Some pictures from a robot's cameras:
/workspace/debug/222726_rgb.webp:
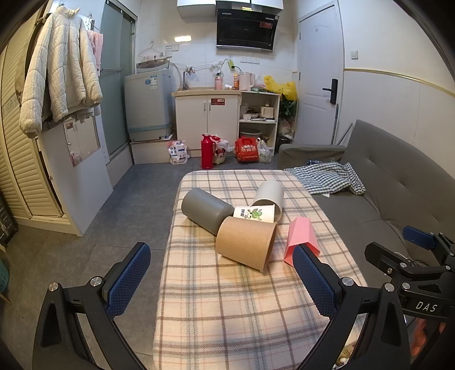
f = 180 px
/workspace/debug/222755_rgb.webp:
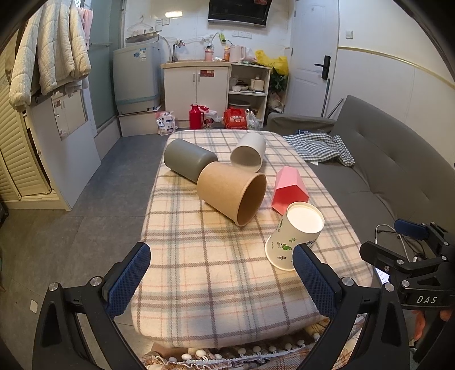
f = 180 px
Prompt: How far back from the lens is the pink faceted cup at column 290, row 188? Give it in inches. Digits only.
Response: 10.6

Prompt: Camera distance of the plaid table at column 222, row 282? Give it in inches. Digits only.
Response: 8.3

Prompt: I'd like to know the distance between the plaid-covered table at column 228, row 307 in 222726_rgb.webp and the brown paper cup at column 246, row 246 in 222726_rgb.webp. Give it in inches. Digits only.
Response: 4.1

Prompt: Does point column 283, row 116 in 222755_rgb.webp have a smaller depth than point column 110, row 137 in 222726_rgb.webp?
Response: Yes.

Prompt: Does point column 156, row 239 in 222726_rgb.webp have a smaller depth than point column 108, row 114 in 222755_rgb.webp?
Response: Yes.

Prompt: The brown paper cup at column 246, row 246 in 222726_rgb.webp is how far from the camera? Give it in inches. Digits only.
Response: 10.2

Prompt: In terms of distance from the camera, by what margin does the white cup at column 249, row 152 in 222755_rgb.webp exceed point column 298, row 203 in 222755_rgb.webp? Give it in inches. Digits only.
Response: 6.6

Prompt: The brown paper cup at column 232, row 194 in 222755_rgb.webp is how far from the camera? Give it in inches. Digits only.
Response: 9.3

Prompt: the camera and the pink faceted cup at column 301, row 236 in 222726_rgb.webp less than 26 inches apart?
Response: Yes.

